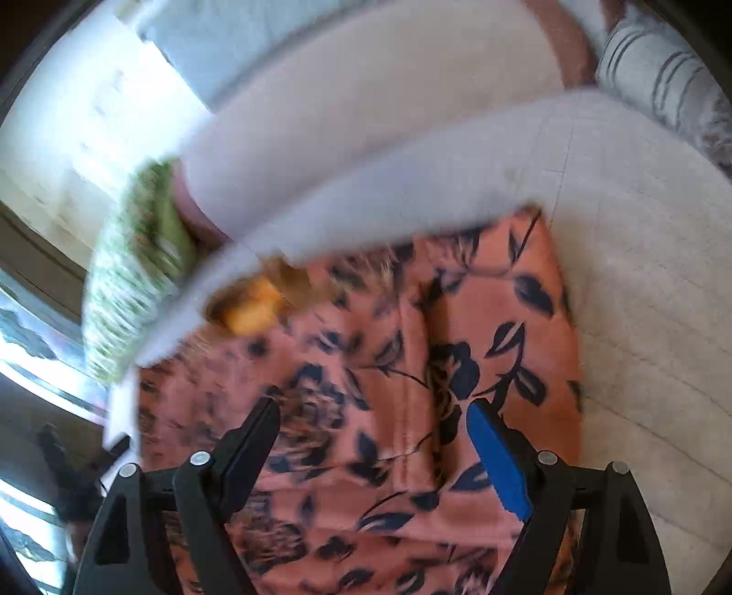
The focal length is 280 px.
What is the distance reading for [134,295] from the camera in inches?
13.73

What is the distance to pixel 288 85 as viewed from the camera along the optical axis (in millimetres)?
267

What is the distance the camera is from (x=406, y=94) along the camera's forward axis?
0.29 m

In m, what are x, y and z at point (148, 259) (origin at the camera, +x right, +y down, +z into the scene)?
(-0.353, -0.098, 0.336)

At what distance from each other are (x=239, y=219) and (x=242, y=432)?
1.372 ft

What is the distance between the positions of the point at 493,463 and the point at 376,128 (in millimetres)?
410

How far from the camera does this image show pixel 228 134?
0.31 meters

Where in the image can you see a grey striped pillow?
(659,78)

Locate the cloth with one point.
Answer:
(439, 321)

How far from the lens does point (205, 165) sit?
34.5 centimetres

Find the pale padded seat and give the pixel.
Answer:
(641, 275)

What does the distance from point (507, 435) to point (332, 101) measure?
41.0cm

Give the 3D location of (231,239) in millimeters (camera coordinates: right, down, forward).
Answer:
(-236, -139, 421)

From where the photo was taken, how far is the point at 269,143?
32.5 cm

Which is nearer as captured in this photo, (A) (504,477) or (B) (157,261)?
(A) (504,477)

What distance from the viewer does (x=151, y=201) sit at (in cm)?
35.4

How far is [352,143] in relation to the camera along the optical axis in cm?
34.6

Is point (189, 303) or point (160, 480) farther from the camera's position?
point (189, 303)

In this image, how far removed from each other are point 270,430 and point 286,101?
1.302 feet

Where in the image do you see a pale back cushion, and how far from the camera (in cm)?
(389, 92), 28.9 cm

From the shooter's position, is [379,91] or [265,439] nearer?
[265,439]
